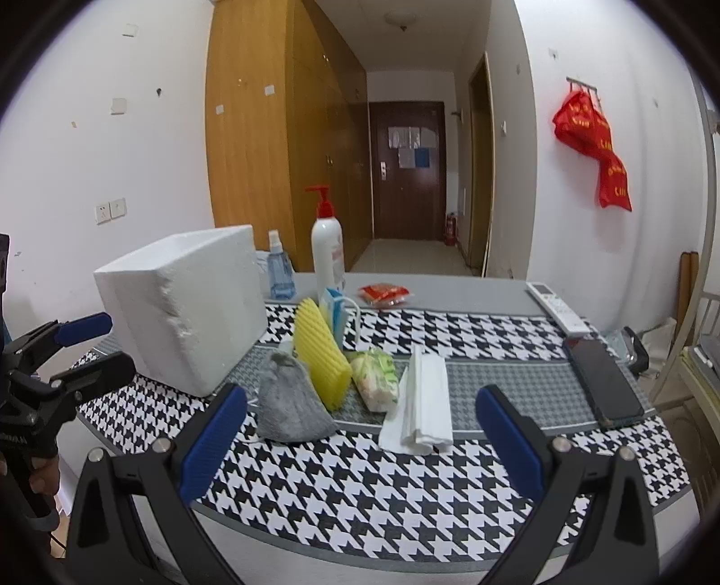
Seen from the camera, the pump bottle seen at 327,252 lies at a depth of 0.419 meters.
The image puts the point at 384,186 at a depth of 3.621 meters.
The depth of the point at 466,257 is 2.934 meters.
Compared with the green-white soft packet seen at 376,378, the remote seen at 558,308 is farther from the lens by 0.128 meters.
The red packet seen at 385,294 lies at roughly 0.448 meters from the camera.
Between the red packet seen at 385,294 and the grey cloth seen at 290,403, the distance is 0.262 meters.
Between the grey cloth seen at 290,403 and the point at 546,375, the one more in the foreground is the grey cloth seen at 290,403.
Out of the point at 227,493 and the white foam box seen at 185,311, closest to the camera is the point at 227,493.
